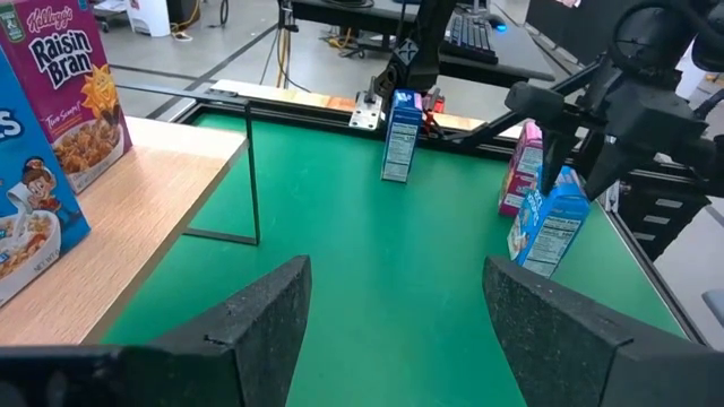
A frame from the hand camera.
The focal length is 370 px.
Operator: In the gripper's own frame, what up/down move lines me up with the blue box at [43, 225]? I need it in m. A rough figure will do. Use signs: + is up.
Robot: -0.02
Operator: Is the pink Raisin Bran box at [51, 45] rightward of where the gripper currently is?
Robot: no
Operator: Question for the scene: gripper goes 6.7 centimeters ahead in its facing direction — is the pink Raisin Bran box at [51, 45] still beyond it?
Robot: yes
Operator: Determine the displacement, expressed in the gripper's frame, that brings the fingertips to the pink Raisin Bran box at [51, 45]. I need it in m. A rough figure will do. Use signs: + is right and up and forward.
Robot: -0.20, 0.07, 0.14
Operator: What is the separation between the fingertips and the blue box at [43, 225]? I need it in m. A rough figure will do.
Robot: 0.20
